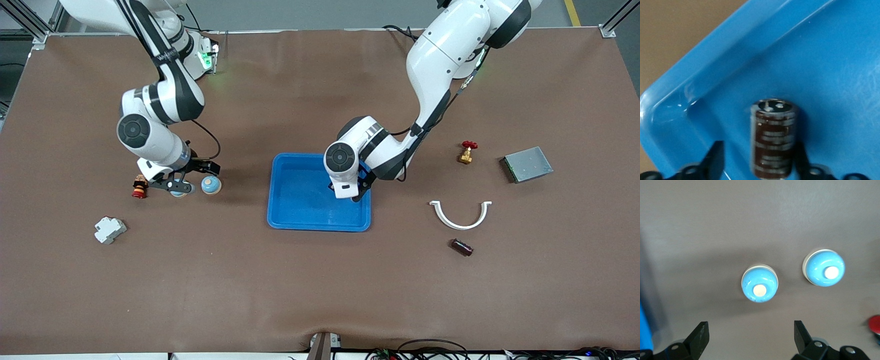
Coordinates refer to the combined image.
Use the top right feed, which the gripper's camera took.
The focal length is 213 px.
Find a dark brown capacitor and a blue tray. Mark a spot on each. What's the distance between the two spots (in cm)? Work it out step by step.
Dark brown capacitor: pixel (774, 139), depth ≈ 12.4 cm
Blue tray: pixel (731, 38), depth ≈ 11.7 cm
Gap in the image plane ≈ 6.2 cm
Depth gap = 12.4 - 11.7 = 0.7 cm
Total distance = sqrt(gap in the image plane^2 + depth gap^2) = sqrt(6.2^2 + 0.7^2) = 6.2 cm
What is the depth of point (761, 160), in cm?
12.9
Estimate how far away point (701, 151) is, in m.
0.170
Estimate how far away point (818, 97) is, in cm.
14.1
